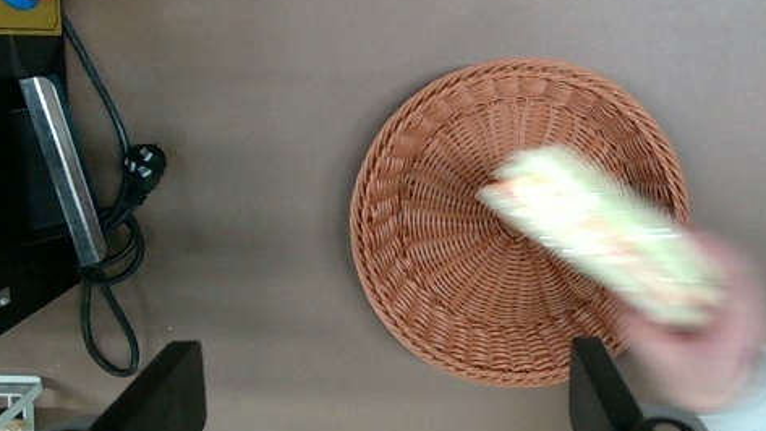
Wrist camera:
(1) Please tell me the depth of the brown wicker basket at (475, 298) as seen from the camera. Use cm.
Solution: 59.8 centimetres
